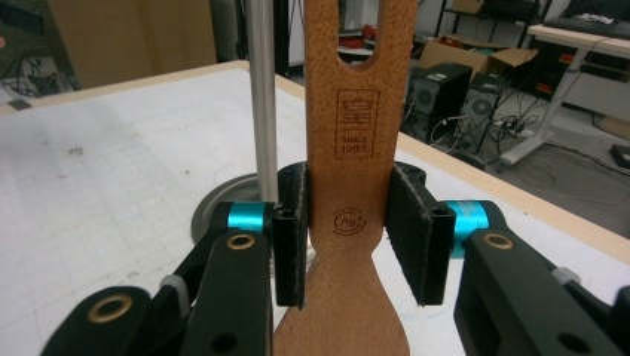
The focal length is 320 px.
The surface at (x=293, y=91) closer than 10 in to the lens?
no
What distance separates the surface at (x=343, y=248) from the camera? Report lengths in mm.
96 mm
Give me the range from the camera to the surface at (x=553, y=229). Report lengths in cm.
32.3 cm
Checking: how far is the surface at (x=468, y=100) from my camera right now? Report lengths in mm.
1532 mm
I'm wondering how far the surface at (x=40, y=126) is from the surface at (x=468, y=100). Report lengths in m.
1.584 m
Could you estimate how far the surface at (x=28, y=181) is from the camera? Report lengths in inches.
14.0 in
